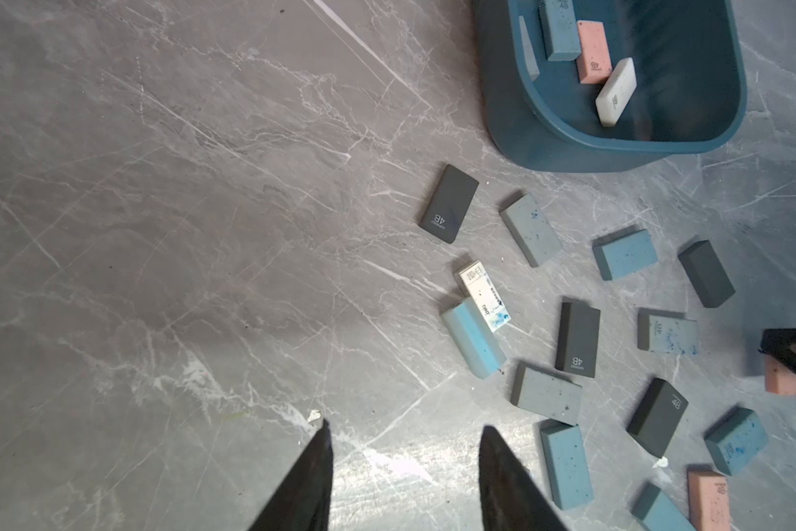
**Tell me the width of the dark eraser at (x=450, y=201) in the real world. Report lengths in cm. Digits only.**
2.5

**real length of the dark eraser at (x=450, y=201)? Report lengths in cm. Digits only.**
4.7

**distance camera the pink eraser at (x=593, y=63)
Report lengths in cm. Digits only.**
25.5

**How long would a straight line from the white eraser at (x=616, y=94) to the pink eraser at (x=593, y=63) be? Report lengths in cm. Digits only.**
3.0

